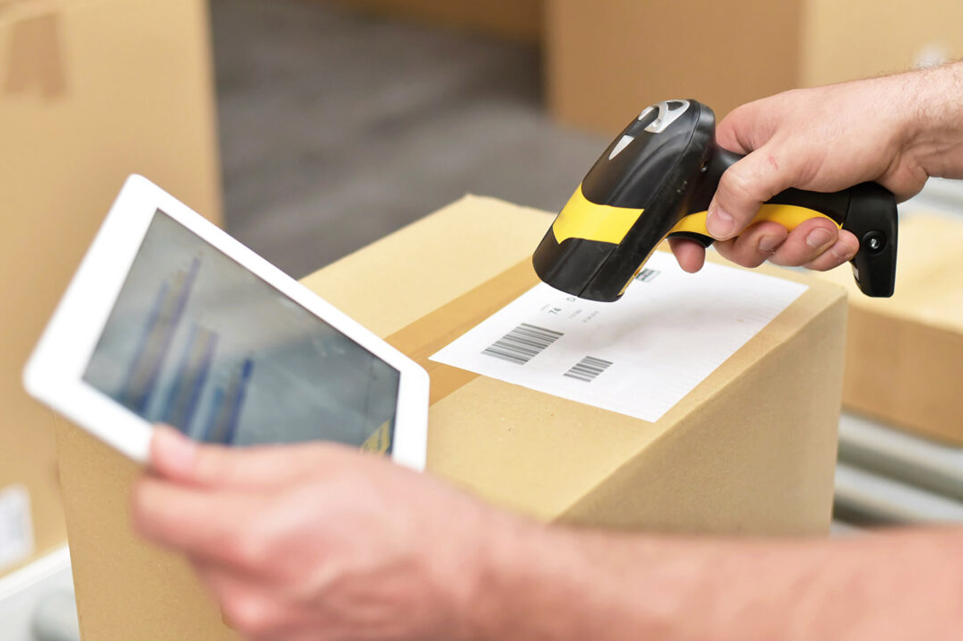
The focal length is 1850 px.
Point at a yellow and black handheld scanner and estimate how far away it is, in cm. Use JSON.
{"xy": [678, 202], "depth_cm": 100.7}
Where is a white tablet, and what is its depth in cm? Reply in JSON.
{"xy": [215, 346], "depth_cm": 85.0}
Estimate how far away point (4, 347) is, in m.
1.442
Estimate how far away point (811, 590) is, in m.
0.727
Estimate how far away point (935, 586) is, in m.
0.713
